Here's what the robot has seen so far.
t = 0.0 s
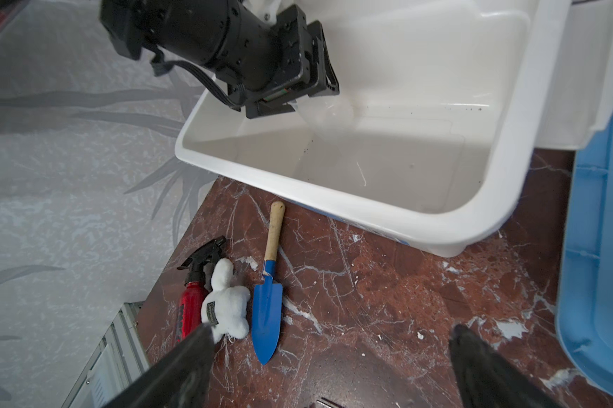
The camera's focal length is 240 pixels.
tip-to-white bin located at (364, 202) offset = Right 0.8 inches, then up 1.1 inches, then forward 2.0 inches
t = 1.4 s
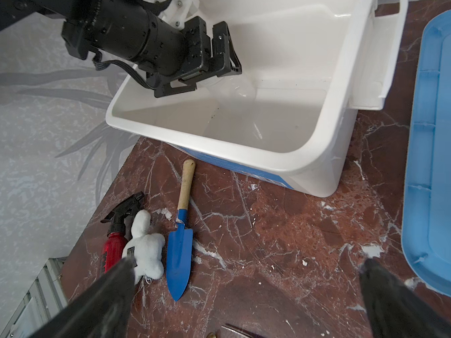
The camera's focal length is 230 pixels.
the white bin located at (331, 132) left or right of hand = Right
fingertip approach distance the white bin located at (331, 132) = 2.9 inches
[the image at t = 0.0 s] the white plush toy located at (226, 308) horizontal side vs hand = Left
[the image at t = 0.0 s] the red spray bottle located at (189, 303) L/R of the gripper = Left
